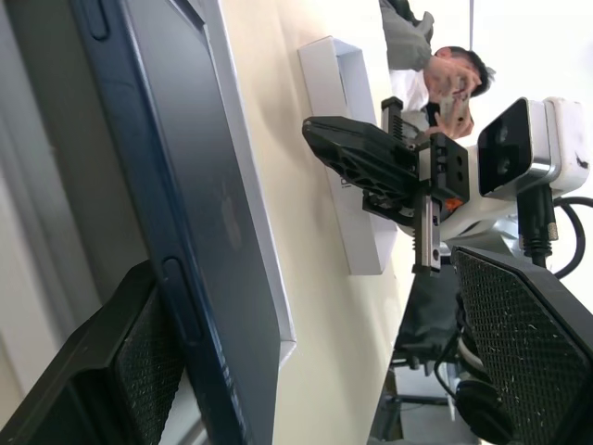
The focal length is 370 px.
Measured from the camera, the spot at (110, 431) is 60 millimetres away.
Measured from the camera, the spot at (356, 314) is 298 millimetres away.
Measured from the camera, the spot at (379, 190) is 220 millimetres away.
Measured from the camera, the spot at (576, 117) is 175 millimetres away.
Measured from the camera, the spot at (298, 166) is 235 millimetres away.
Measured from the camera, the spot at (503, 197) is 197 millimetres away.
